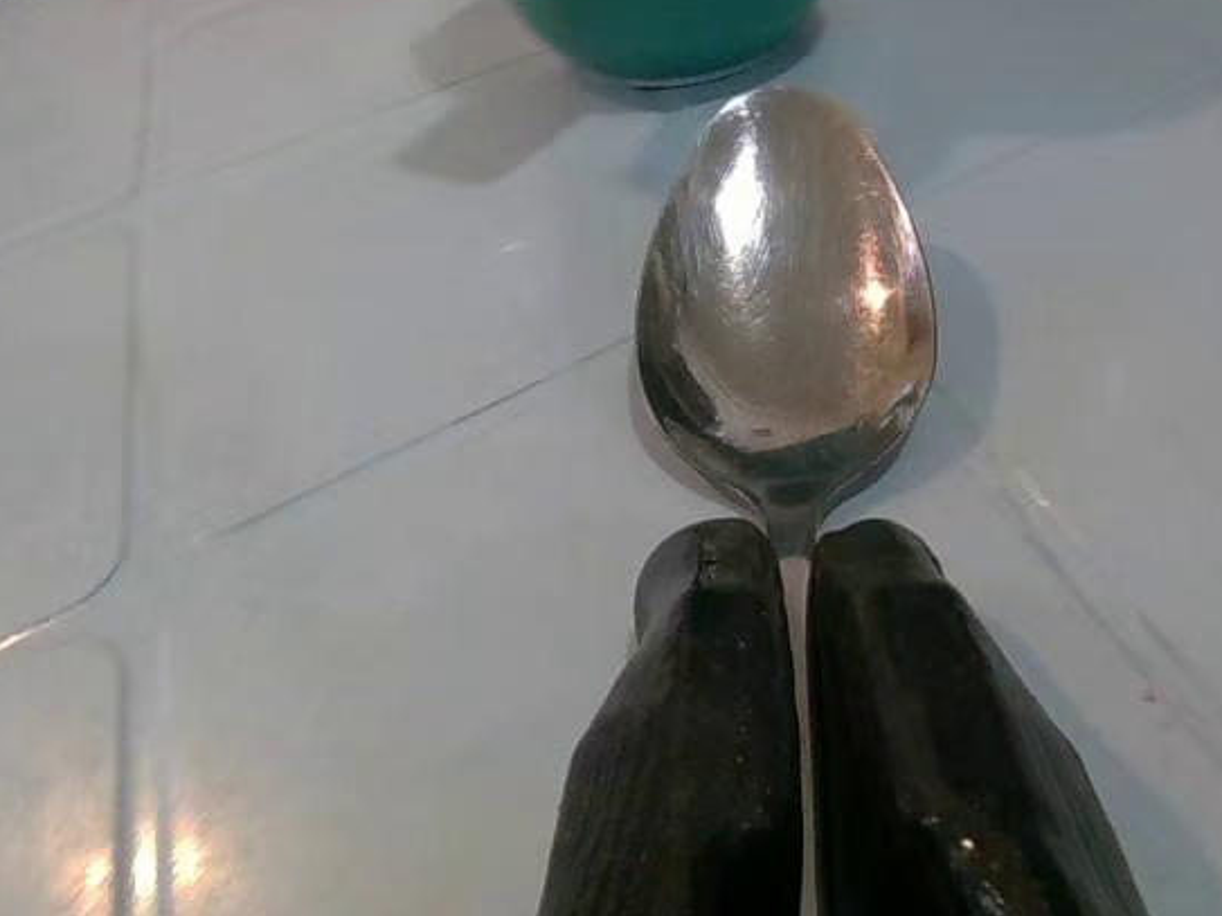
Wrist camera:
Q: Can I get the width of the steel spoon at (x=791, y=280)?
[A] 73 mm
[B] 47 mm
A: B
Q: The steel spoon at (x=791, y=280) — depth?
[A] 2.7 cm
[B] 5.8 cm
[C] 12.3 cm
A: C
